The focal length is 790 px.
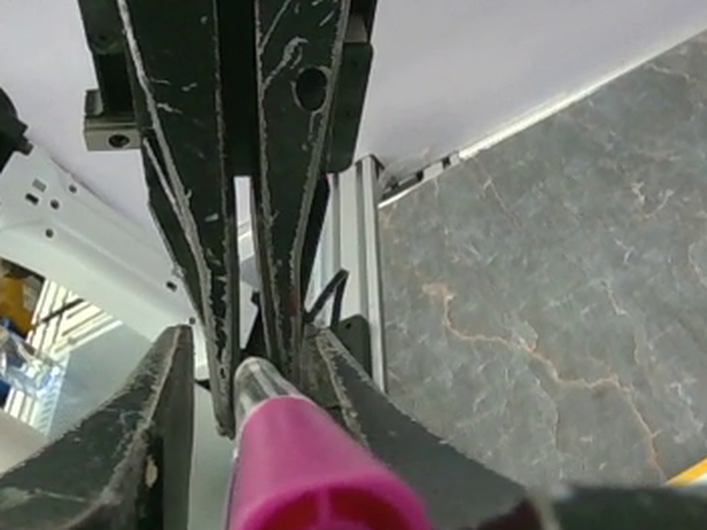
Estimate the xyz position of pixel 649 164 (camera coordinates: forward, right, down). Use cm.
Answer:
(61.9, 22.1, -7.6)

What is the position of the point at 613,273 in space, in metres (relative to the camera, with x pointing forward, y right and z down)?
(0.582, 0.182, 0.005)

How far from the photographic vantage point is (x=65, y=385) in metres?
0.950

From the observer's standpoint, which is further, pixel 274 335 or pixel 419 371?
pixel 419 371

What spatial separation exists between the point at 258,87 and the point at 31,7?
62.8 centimetres

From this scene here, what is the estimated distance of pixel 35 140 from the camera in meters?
0.814

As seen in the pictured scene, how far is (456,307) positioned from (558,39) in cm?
27.8

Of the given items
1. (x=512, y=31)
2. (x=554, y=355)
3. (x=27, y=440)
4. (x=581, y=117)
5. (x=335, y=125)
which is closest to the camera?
(x=335, y=125)

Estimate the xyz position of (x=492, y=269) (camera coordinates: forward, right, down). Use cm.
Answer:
(65.1, 11.0, 0.3)

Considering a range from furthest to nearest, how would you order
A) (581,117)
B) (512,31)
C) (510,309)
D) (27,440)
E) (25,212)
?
(27,440) > (512,31) > (581,117) > (510,309) > (25,212)

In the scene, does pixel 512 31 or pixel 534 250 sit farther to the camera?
pixel 512 31

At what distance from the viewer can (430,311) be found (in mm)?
665

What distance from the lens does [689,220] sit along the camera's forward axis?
0.571 m

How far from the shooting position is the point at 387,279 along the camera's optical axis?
71.9cm

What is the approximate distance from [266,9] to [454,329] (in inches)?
19.66

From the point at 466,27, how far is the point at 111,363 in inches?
21.54

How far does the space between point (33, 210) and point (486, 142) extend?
0.480m

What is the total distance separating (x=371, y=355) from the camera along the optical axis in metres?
0.674

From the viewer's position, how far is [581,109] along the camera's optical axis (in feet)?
2.284

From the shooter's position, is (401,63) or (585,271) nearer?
(585,271)

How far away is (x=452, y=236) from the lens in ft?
2.302

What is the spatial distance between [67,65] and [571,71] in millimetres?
482

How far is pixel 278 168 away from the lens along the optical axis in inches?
6.90
